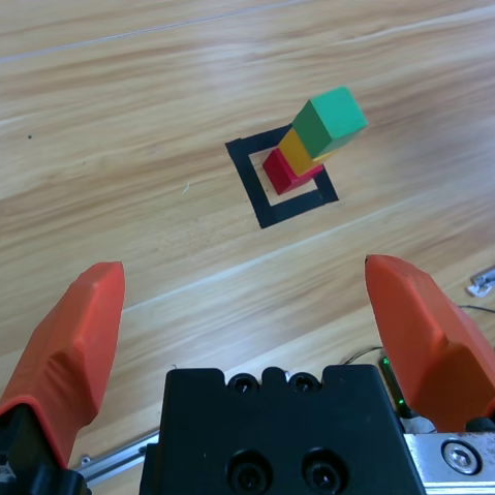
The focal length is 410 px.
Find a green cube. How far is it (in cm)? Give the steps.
Pixel: (331, 119)
Edges: (299, 136), (359, 106)
Size in the image = sqrt((359 - 299)**2 + (136 - 106)**2) = 67 px
Real size ~ 5.6 cm
Depth = focal length * real size / size in the image = 410 * 5.6 / 67 = 34.3 cm
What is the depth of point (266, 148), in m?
0.457
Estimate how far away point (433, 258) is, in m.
0.475
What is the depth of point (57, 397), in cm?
9.0
